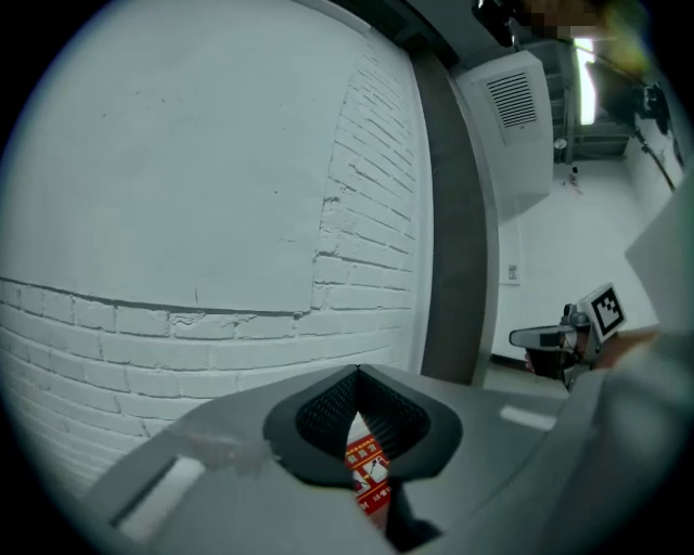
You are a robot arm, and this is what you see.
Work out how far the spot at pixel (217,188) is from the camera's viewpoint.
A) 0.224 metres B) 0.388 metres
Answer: A
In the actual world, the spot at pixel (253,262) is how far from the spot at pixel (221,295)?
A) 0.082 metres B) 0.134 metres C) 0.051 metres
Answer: A
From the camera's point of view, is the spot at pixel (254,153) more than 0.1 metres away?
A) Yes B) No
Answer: A
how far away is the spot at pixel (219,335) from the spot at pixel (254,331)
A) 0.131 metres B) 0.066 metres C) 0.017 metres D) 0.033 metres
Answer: B
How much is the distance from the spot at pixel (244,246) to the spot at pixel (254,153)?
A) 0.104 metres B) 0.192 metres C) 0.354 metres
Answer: B
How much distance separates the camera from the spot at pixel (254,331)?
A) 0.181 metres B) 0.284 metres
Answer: B
